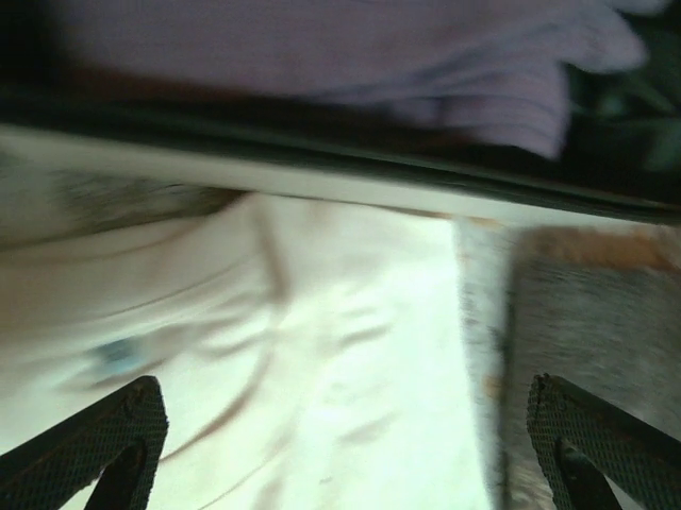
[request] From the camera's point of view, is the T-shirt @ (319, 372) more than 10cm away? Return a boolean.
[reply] True
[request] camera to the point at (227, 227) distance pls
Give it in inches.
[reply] The depth is 7.6in.
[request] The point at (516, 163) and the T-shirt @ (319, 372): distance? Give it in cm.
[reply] My estimate is 13.7cm.
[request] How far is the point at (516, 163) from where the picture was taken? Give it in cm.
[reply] Around 18.9cm.
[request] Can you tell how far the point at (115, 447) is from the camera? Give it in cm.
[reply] About 7.5cm.
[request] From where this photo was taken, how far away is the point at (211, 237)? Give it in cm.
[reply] 19.0cm.
